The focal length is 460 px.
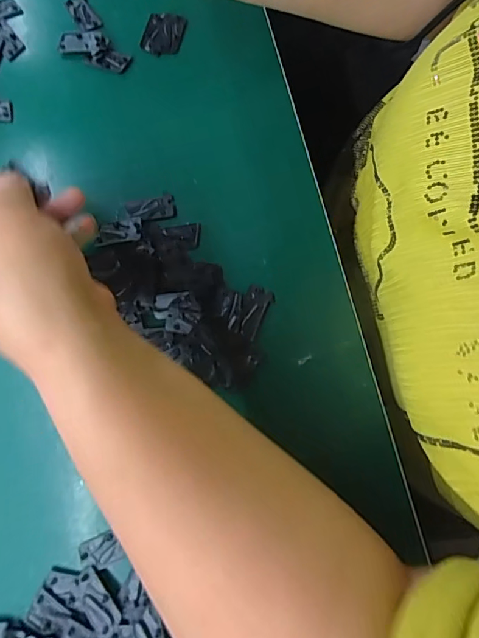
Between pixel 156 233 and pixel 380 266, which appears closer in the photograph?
pixel 380 266

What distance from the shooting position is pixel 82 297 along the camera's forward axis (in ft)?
0.733

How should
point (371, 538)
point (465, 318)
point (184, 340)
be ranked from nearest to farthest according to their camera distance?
point (465, 318)
point (371, 538)
point (184, 340)

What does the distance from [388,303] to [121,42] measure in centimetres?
27.2

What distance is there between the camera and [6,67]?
12.72 inches

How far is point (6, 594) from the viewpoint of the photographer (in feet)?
1.052

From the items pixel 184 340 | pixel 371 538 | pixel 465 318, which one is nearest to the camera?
pixel 465 318

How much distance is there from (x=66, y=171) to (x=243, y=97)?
14.3 centimetres

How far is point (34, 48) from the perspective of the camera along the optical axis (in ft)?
1.048

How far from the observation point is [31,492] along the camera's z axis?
0.325 meters

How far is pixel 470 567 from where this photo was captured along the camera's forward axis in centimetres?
22.0

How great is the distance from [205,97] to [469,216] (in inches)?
8.90

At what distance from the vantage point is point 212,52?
0.319m

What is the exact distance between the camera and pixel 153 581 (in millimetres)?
218

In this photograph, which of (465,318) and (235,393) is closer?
(465,318)

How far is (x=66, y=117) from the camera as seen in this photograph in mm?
325

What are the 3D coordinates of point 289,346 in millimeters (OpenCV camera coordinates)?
(34, 12, 320)

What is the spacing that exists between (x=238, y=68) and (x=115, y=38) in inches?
3.87

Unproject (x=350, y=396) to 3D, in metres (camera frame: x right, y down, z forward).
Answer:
(0.072, 0.043, 0.316)

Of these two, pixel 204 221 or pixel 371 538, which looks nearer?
pixel 371 538

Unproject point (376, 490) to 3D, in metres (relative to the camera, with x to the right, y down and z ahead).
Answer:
(0.081, 0.093, 0.302)

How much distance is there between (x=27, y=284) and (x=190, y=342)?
127 millimetres

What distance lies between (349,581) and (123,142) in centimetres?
29.3
